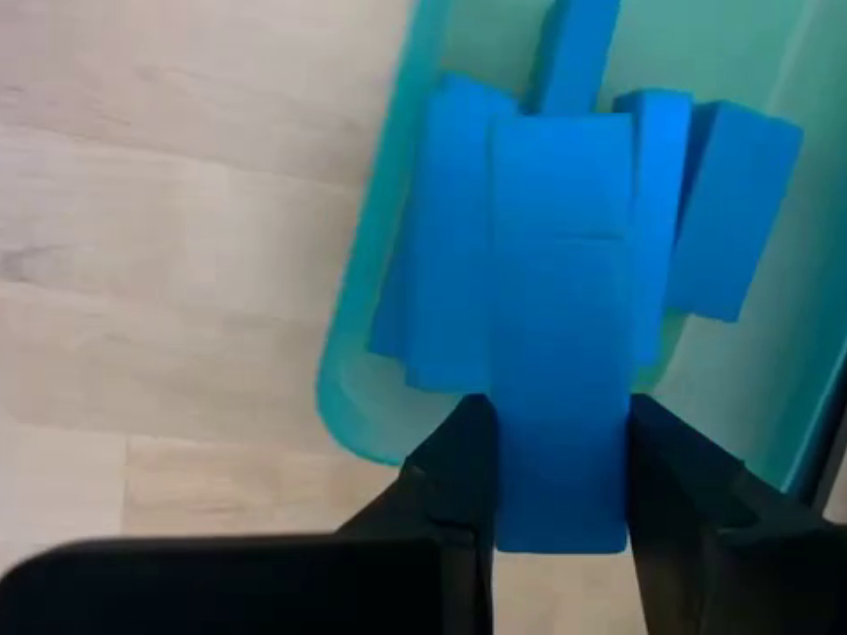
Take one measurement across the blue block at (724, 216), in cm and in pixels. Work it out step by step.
Actual size ≈ 6.0 cm
Endpoints: (700, 315), (751, 111)
Size in pixels = √((751 - 700)² + (315 - 111)²) = 210 px
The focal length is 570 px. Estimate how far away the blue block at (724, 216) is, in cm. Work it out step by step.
Distance = focal length · actual size / size in pixels = 570 · 6.0 / 210 = 16.3 cm
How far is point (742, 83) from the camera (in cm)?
19.1
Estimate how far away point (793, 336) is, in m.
0.218
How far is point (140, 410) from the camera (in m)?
0.188
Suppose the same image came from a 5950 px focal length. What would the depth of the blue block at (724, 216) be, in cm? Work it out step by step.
Distance = focal length · actual size / size in pixels = 5950 · 6.0 / 210 = 170.0 cm
